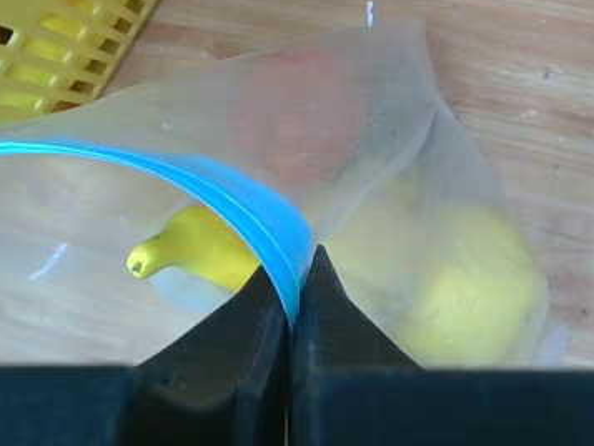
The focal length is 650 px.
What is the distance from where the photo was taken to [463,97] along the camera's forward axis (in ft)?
1.222

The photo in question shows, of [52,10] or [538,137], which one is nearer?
[52,10]

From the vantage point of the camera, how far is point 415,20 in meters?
0.378

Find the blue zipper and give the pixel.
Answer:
(215,185)

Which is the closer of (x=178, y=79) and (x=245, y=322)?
(x=245, y=322)

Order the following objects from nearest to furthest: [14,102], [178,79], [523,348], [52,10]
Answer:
[52,10]
[14,102]
[523,348]
[178,79]

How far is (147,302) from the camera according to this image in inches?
16.02

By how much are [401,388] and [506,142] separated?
358 millimetres

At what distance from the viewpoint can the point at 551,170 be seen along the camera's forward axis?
14.26 inches

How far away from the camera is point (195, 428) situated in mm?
46

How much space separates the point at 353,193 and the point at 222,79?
0.113 metres

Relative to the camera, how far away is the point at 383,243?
363 millimetres

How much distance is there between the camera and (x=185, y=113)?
0.397m

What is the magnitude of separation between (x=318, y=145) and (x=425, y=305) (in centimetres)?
10.8

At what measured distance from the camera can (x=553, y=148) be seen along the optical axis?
362 mm

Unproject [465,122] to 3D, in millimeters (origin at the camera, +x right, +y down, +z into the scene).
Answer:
(99, -59, 372)

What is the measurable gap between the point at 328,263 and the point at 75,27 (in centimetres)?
26.3

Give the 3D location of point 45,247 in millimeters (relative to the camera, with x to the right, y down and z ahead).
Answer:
(-159, 15, 420)
